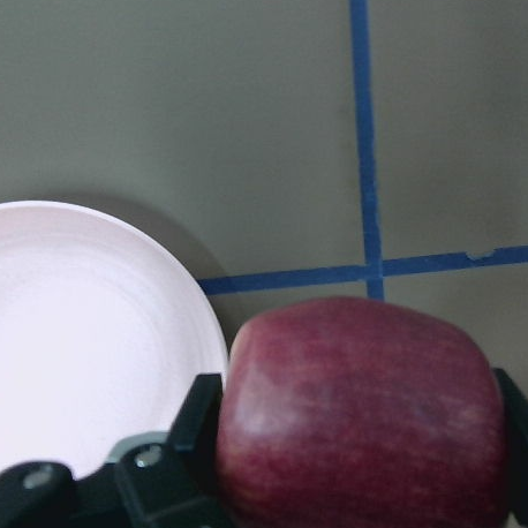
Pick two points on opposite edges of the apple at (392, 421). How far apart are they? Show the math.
Physical span: about 6.4 cm
Edges: (219, 421), (503, 421)
Apparent span = 503 - 219 = 284 px
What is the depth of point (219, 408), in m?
0.132
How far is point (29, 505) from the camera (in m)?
0.091
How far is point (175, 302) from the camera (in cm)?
29.7
